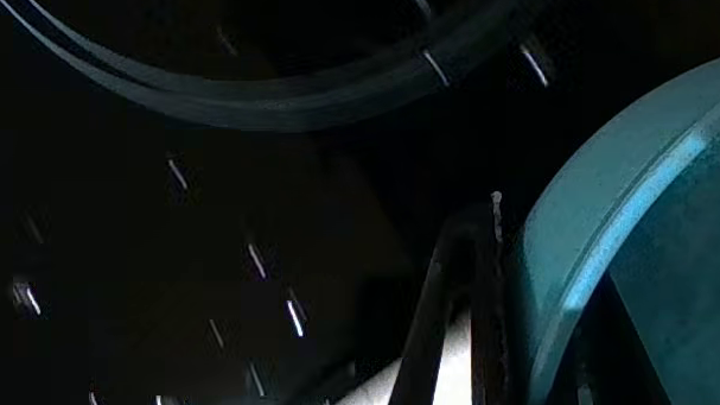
Operator: What's the depth of the spot at (19, 266) in this frame?
a. 16.3 cm b. 23.8 cm c. 34.7 cm
Robot: b. 23.8 cm
Operator: What's the depth of the spot at (228, 176) in this frame?
a. 61.0 cm b. 37.5 cm c. 99.2 cm d. 23.1 cm
Robot: d. 23.1 cm
Operator: What's the depth of the spot at (184, 348) in this frame?
a. 23.1 cm b. 13.5 cm
Robot: a. 23.1 cm
Operator: What's the depth of the spot at (155, 88) in this frame?
a. 23.5 cm b. 12.1 cm
Robot: a. 23.5 cm
Operator: What's the depth of the spot at (286, 343) in this frame?
a. 22.7 cm b. 5.0 cm c. 48.3 cm d. 10.6 cm
Robot: a. 22.7 cm
Operator: What's the depth of the spot at (24, 120) in this frame?
a. 13.4 cm b. 42.8 cm c. 7.5 cm d. 23.9 cm
Robot: d. 23.9 cm
Operator: Between the spot at (24, 120) and the spot at (228, 176), how far is it?
a. 6.3 cm b. 3.1 cm
Robot: a. 6.3 cm
